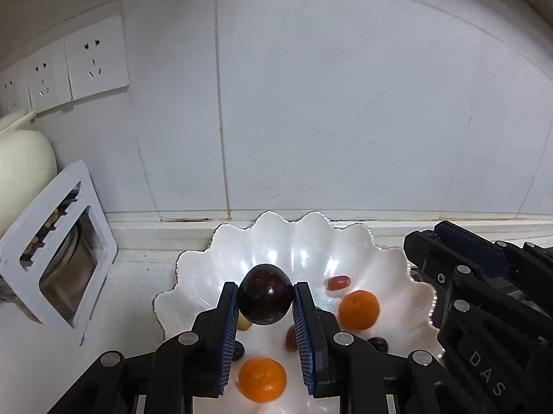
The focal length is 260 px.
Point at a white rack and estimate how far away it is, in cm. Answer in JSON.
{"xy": [45, 251], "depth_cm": 20.3}
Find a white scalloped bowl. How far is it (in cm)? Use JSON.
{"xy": [354, 249], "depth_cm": 32.4}
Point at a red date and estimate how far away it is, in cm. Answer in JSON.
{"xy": [337, 283], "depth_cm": 31.3}
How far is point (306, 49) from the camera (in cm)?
23.0
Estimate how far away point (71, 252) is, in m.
0.263
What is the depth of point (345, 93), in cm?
26.0
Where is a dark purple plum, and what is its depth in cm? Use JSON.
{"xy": [266, 300], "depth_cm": 11.0}
